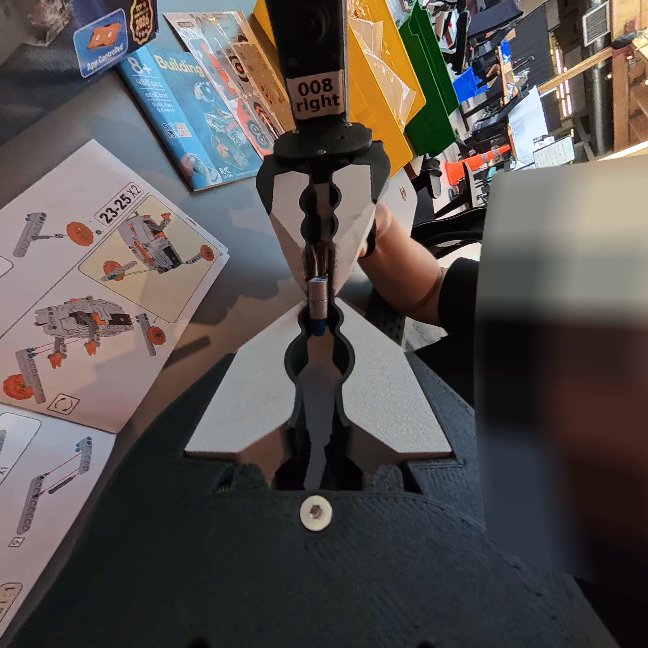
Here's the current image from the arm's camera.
[request] Distance from camera to the grey table at (87, 115): does it exceed 0.12 metres? (Y/N)
[reply] Y.
[request] What distance is the spot at pixel (107, 514) from the camera at, in m? Just the number.
[reply] 0.05
[request] Checking: how far is the spot at pixel (635, 93) from my camera right now, in m? Just the number.
[reply] 4.86
[request] Which is nearer in depth, the spot at pixel (442, 221) or the spot at pixel (31, 435)?
[reply] spot at pixel (31, 435)
[request] What's the distance between the spot at pixel (31, 435) and the grey table at (87, 115), in m? Just the number.
[reply] 0.23
[request] Can you tell if the spot at pixel (226, 447) is more than 0.05 metres away from the camera? (Y/N)
[reply] Y.
